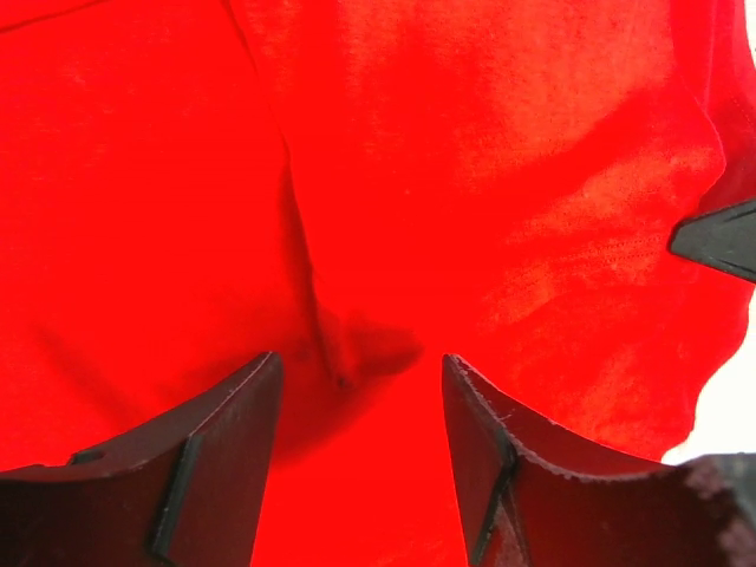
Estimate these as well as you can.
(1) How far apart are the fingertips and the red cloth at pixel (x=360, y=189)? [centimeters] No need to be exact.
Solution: 6
